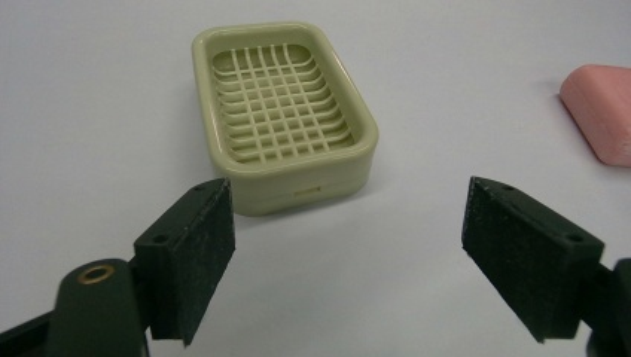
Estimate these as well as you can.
Question: Determine the physical width of the soap dish at column 292, row 133.
A. 8.3 centimeters B. 4.0 centimeters
Answer: A

Question: Which is at a greater distance from the camera, the pink soap bar or the soap dish at column 292, row 133?
A. the soap dish B. the pink soap bar
Answer: B

